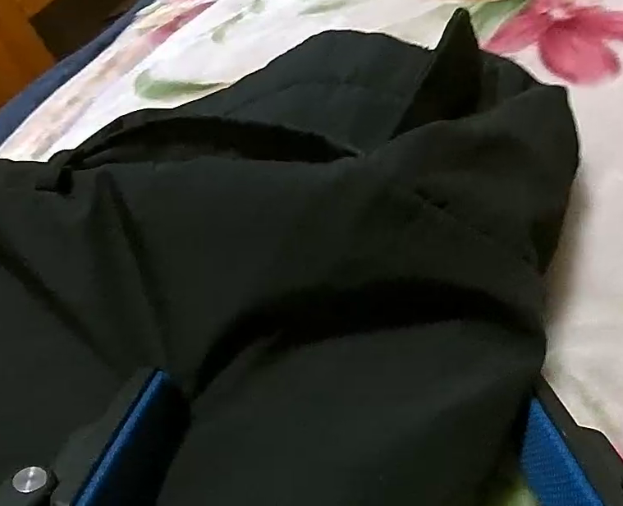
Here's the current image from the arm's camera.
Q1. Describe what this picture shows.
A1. A rumpled black garment lies on a pale floral-patterned fabric, with two blue-padded gripper fingers reaching in from the bottom of the view.

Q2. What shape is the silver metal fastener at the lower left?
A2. Round

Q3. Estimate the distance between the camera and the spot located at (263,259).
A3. Its depth is about 4.8 inches.

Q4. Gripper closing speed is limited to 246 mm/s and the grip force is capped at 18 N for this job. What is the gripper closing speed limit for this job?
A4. The gripper closing speed is limited to 246 mm/s.

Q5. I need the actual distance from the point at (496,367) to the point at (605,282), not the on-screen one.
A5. Straight line: 2.2 inches.

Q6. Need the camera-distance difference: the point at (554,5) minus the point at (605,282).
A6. Close to 4.0 inches.

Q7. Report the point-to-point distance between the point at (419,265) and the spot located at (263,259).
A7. It comes to 1.5 inches.

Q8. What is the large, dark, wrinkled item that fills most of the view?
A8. It is a piece of dark fabric, apparently a garment.

